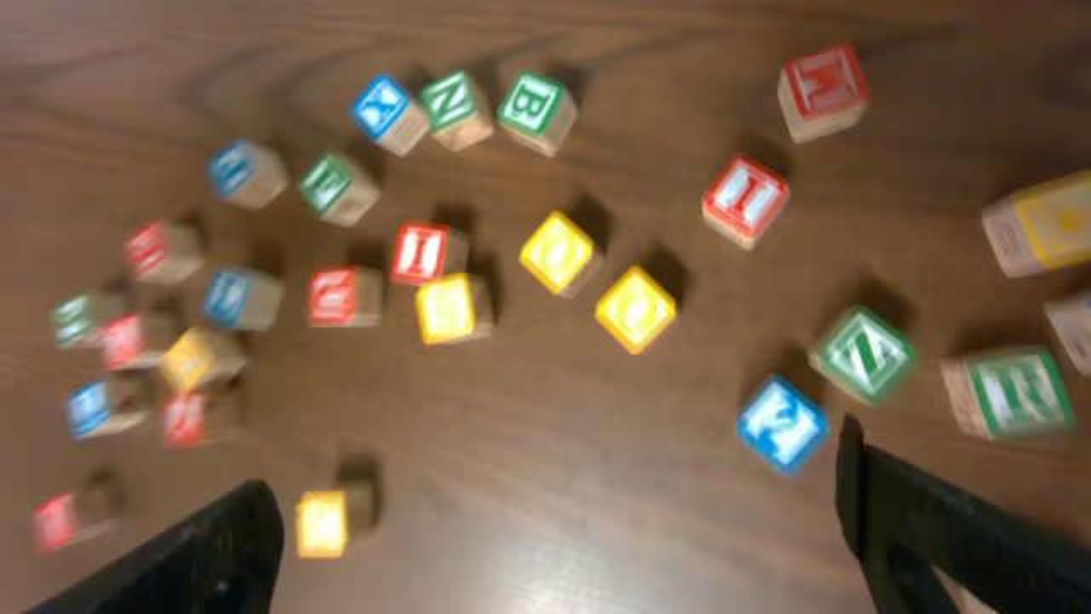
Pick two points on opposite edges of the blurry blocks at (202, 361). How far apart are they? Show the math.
Physical size ≈ 3.6 cm
Opposite edges: (185, 332), (214, 381)
Size in the image = √((214 − 185)² + (381 − 332)²) = 57 px
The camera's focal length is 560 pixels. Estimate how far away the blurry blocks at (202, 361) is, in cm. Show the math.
Distance = focal length × physical size ÷ size in the image = 560 × 3.6 ÷ 57 = 35.4 cm
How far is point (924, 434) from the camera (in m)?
0.256
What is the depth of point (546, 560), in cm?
30.6
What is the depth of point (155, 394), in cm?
40.2
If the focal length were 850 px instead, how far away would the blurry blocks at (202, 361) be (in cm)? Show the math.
Distance = focal length × physical size ÷ size in the image = 850 × 3.6 ÷ 57 = 53.7 cm
